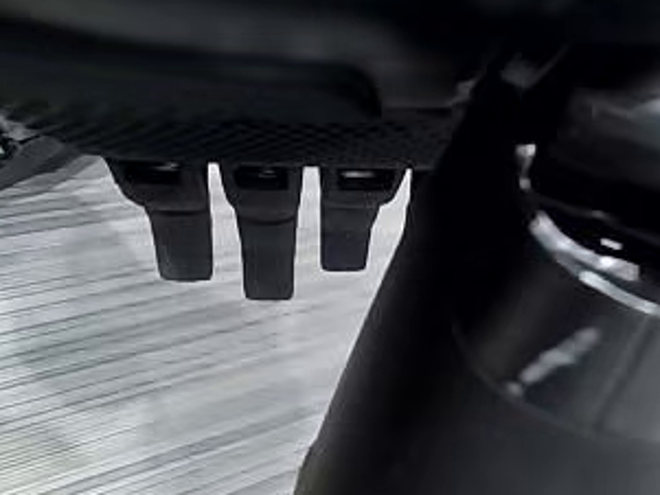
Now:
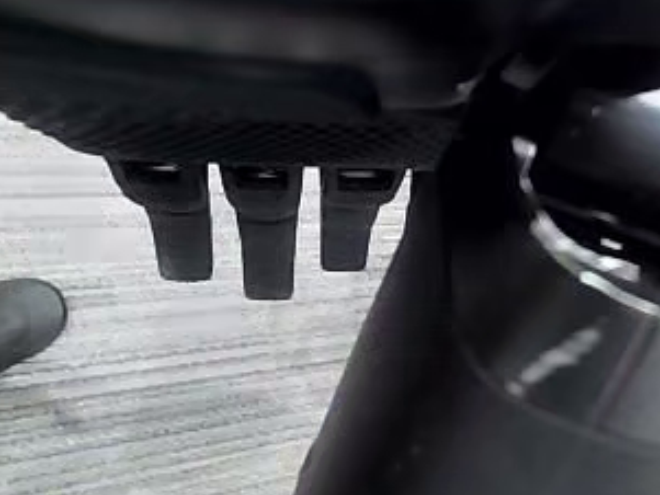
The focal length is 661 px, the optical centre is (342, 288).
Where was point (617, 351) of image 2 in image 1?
on the gripper
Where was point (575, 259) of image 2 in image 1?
on the gripper
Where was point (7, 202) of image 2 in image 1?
hidden
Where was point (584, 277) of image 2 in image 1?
on the gripper
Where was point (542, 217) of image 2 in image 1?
on the gripper
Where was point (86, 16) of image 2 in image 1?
on the gripper
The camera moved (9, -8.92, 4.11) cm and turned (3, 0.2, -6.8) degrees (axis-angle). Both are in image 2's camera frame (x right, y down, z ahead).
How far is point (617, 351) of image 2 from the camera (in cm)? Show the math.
Same point in image 1: it moves with the camera, so can't triangulate
Depth by eye ≈ 6.1 cm
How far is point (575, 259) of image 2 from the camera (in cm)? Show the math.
Same point in image 1: it moves with the camera, so can't triangulate
Depth by eye ≈ 6.2 cm
